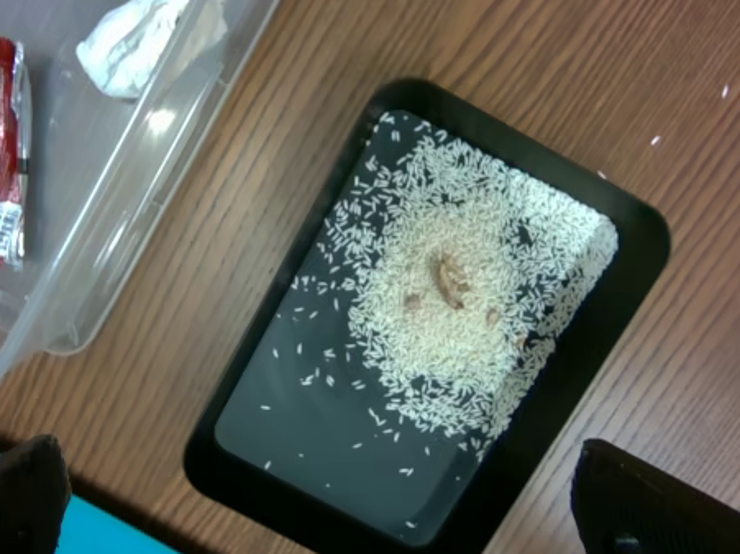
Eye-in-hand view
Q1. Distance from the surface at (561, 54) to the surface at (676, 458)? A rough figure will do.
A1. 27 cm

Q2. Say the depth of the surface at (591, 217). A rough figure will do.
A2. 34 cm

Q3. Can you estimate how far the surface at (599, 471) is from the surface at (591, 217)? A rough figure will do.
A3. 28 cm

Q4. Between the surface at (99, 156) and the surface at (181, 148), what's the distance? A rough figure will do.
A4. 5 cm

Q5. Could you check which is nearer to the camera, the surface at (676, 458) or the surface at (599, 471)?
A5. the surface at (599, 471)

